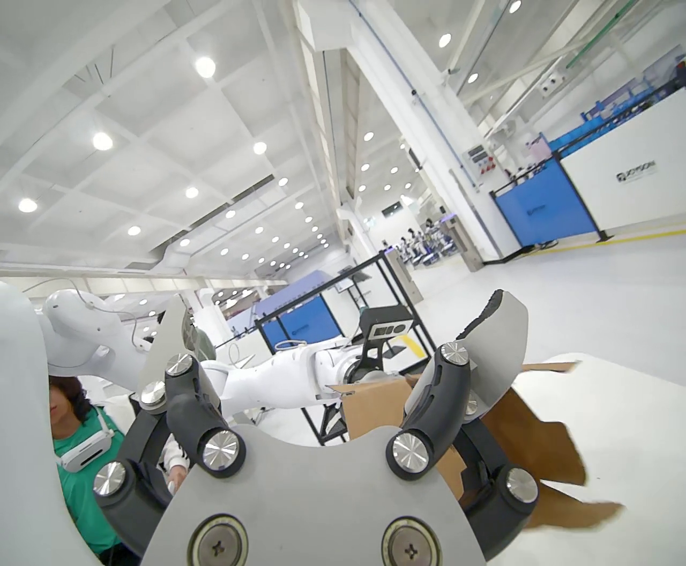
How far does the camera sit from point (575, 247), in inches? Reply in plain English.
Point (575, 247) has a depth from the camera of 113.1 inches.
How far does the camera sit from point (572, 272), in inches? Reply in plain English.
Point (572, 272) has a depth from the camera of 93.7 inches.
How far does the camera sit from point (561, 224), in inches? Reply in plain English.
Point (561, 224) has a depth from the camera of 119.9 inches.
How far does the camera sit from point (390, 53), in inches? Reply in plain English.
Point (390, 53) has a depth from the camera of 120.0 inches.
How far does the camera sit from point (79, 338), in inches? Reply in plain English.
Point (79, 338) has a depth from the camera of 16.0 inches.
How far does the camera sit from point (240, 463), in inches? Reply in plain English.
Point (240, 463) has a depth from the camera of 2.2 inches.
